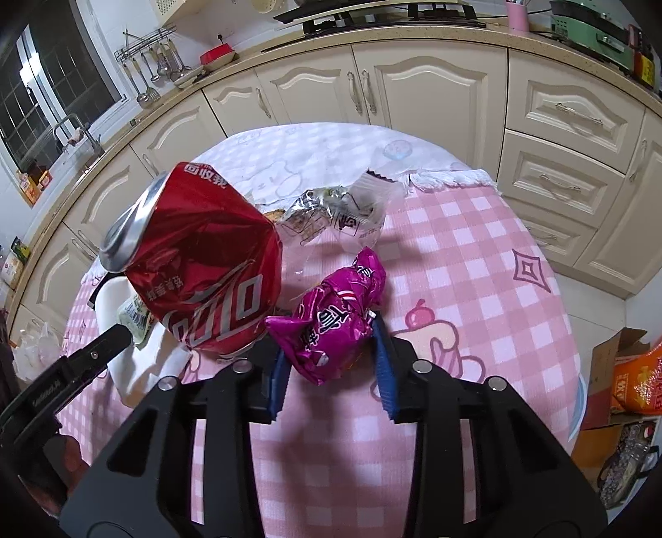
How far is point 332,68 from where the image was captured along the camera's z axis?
1.993ft

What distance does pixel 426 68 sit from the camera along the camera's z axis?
1.578ft

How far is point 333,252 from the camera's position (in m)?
0.16

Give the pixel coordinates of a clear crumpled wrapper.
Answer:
[344,211]

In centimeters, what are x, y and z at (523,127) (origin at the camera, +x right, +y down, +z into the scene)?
(48.2, -32.2, 45.0)

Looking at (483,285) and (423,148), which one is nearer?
(483,285)

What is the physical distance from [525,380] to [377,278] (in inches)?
3.73

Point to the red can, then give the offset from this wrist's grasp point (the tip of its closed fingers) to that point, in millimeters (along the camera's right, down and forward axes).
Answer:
(207, 265), offset (-59, -31, -21)

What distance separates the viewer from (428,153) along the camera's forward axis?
0.648ft

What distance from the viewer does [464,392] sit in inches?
2.65

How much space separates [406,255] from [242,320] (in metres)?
0.10

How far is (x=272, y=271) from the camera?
12.4 cm

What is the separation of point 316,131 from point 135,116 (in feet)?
5.17

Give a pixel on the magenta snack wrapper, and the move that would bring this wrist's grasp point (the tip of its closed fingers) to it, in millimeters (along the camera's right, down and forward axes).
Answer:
[335,319], offset (0, -10, -28)

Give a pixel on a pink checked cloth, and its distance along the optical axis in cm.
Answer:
(476, 257), 13.3 cm

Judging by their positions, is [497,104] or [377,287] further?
[497,104]

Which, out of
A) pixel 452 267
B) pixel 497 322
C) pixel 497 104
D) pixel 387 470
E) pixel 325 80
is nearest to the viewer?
pixel 387 470

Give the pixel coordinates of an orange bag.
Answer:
(641,381)

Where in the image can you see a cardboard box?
(608, 373)

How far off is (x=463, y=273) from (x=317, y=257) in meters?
0.09

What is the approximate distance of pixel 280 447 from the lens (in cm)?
10.0

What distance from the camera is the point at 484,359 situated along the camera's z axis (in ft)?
0.33

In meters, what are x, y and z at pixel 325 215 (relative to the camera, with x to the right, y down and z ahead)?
(-0.004, -0.020, 0.132)
